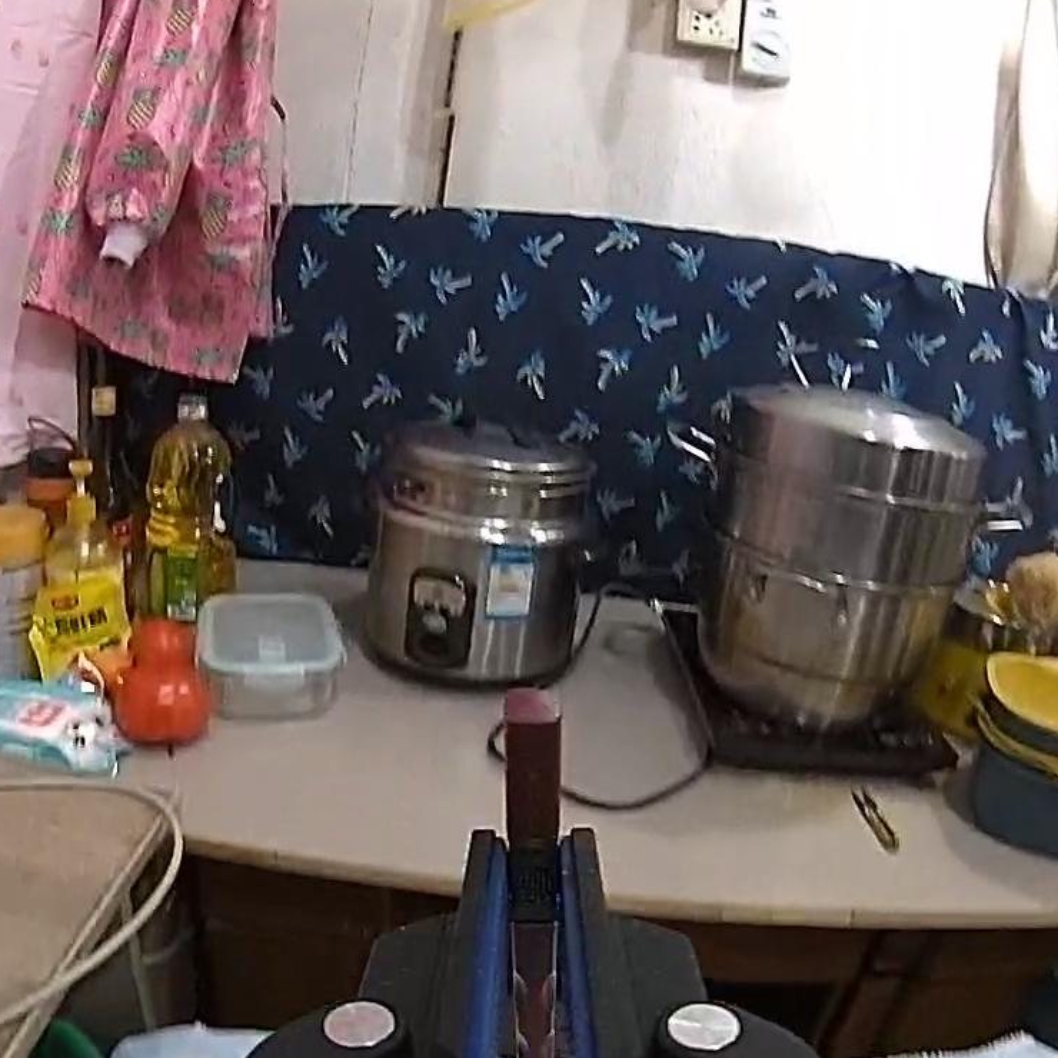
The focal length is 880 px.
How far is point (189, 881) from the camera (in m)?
0.831
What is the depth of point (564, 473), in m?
0.923
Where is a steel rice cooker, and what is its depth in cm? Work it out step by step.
Position in the image: (486, 532)
Edge pixels: (376, 545), (584, 562)
Size in the image = √((584 - 376)² + (562 - 545)²) = 209 px
Actual size ≈ 22.6 cm
Distance = focal length · actual size / size in the image = 880 · 22.6 / 209 = 95.2 cm
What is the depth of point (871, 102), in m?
1.050
